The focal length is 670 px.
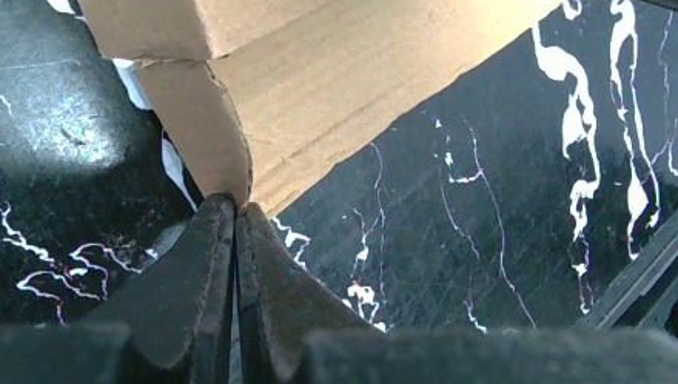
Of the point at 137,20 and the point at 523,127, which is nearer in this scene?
the point at 137,20

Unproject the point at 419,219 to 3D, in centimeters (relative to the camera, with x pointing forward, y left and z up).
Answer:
(22.1, -2.5, -0.8)

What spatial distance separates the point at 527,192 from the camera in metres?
0.26

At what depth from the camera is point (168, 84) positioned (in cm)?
14.0

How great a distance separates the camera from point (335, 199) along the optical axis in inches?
7.70

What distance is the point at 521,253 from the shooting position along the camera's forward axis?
260mm

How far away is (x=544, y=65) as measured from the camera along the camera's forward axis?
0.25 m

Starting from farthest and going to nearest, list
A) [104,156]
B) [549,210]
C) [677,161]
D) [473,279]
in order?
[677,161]
[549,210]
[473,279]
[104,156]

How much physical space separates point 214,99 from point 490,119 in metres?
0.13

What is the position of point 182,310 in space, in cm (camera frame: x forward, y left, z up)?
(8.4, 2.0, -1.5)

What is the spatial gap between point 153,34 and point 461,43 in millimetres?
118

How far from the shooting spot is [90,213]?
14.8cm

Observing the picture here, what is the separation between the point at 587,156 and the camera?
0.28 meters

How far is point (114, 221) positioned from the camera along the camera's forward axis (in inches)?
6.01

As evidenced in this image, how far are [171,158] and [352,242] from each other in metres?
0.07

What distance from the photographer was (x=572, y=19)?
0.26m

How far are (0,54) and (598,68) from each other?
8.81 inches

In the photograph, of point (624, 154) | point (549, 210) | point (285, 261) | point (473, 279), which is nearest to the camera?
point (285, 261)

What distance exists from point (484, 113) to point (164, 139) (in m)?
0.12

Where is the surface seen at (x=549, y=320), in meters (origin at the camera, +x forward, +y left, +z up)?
(0.279, -0.081, -0.049)

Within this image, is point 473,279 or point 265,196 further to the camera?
point 473,279

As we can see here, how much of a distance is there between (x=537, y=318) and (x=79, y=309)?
183 mm

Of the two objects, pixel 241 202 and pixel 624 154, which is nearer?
pixel 241 202
